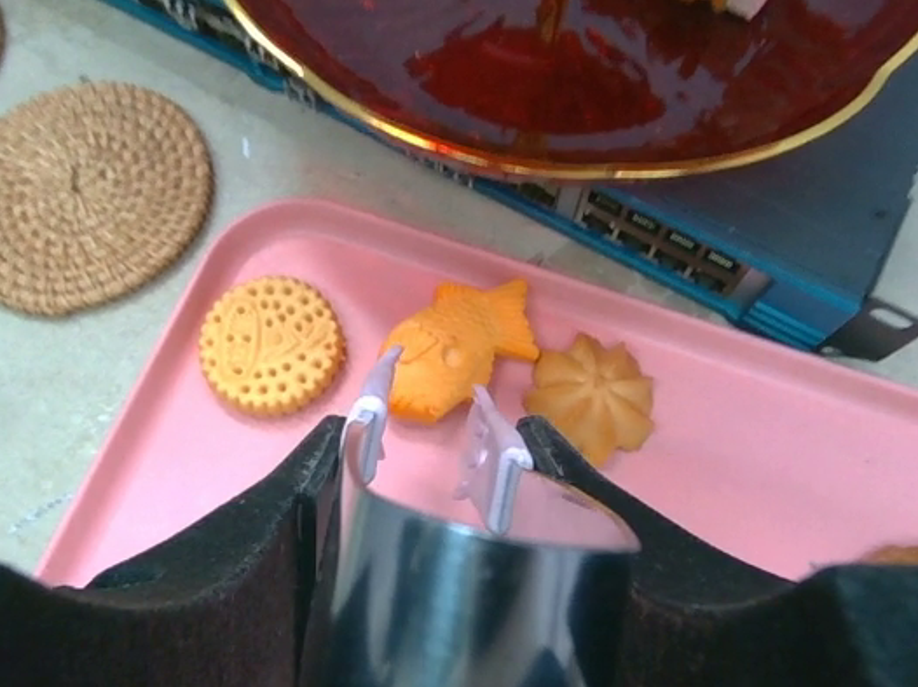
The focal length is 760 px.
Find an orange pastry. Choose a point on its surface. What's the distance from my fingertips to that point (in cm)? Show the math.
Where the fingertips would meet: pixel (435, 431), depth ≈ 15.0 cm
Orange pastry: pixel (590, 394), depth ≈ 24.5 cm
Forward = object depth - fingertip depth = 24.5 - 15.0 = 9.5 cm
Right of the fingertips ≈ 4.9 cm
Down from the fingertips ≈ -0.2 cm
Total distance = sqrt(forward^2 + right^2 + down^2) = sqrt(9.5^2 + 4.9^2 + (-0.2)^2) = 10.7 cm
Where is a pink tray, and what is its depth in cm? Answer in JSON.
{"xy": [807, 462], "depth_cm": 24.5}
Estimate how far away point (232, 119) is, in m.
0.299
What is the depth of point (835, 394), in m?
0.251
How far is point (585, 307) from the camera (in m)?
0.263
